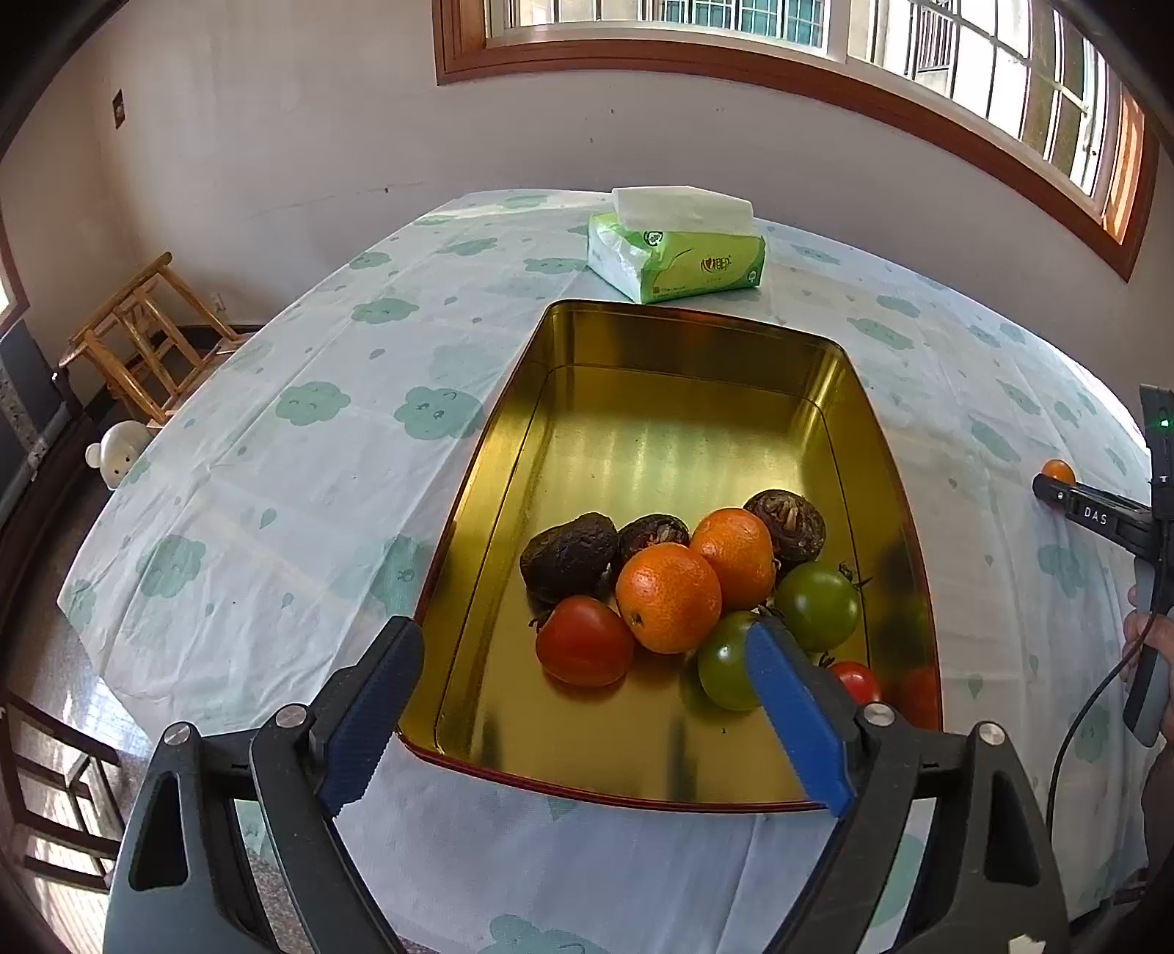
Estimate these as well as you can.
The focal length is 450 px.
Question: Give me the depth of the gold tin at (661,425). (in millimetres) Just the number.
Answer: 249

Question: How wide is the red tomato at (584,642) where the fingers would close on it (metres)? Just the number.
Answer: 0.035

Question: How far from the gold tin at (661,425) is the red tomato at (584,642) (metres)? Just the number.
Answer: 0.142

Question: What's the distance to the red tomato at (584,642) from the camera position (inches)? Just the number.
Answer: 5.9

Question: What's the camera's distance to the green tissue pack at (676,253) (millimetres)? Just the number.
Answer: 310

